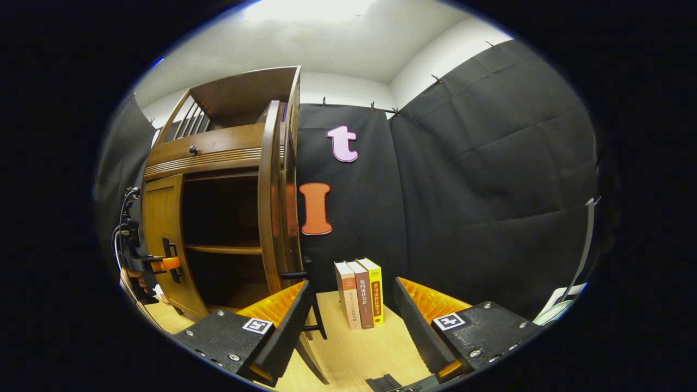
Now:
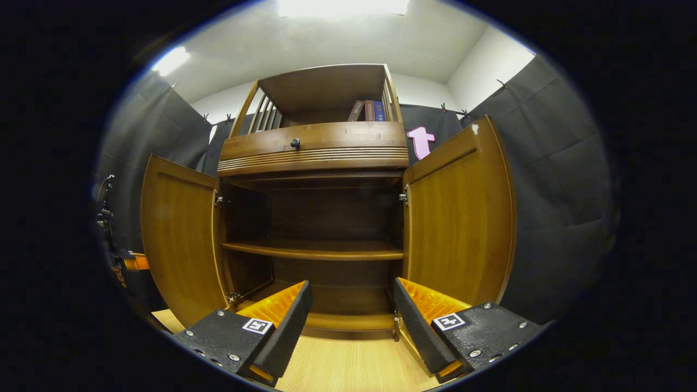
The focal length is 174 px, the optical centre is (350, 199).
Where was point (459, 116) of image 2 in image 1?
[389, 114]
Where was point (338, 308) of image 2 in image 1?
hidden
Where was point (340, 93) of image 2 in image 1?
[258, 97]
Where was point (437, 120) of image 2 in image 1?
[363, 119]
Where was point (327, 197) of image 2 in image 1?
[238, 198]
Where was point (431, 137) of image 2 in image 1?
[352, 136]
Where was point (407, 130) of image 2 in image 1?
[327, 130]
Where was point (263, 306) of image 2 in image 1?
on the gripper
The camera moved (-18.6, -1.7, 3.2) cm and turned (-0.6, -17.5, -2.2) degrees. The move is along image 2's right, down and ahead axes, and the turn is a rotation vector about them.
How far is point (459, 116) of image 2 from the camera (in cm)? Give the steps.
In image 1: (389, 114)
Lens distortion: too large to triangulate
Depth by eye ≈ 112.5 cm
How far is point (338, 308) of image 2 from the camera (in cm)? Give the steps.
In image 1: hidden, so can't triangulate
Depth by eye ≈ 54.1 cm
